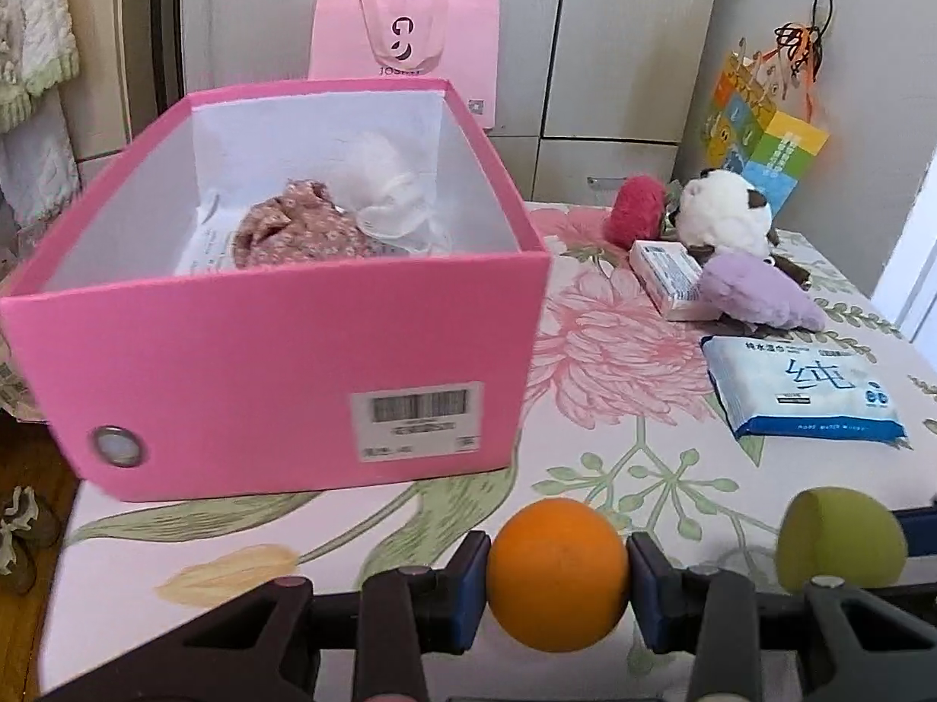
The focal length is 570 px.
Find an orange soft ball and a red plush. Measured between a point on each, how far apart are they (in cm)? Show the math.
Orange soft ball: pixel (559, 575), depth ≈ 13.4 cm
Red plush: pixel (635, 206), depth ≈ 40.7 cm
Offset across the image ≈ 20.4 cm
Depth offset = 40.7 − 13.4 = 27.3 cm
Total distance = √(offset across the image² + depth offset²) = √(20.4² + 27.3²) = 34.1 cm
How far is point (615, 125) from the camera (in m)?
1.11
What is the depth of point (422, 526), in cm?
22.7
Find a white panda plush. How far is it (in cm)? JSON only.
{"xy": [726, 214], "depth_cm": 38.3}
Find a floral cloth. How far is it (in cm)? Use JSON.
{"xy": [296, 229], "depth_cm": 31.5}
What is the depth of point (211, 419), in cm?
18.4
